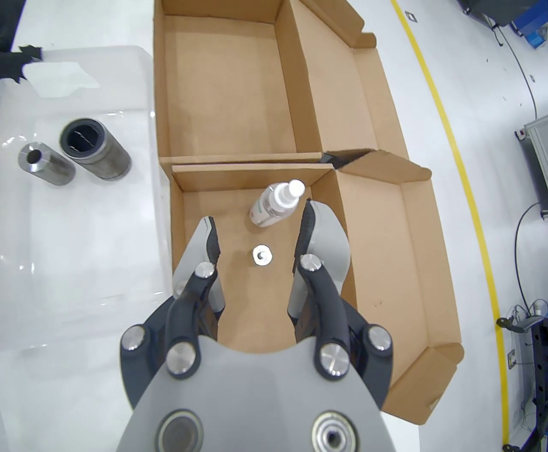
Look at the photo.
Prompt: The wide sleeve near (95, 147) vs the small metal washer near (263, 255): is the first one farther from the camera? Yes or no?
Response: No.

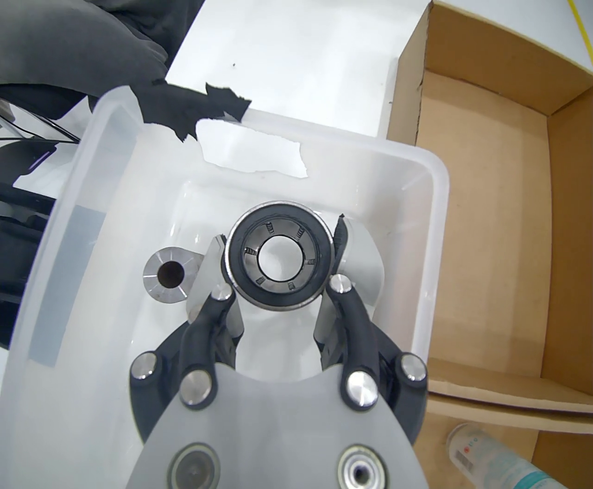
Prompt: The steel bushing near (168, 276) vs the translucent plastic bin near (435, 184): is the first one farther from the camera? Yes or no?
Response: Yes.

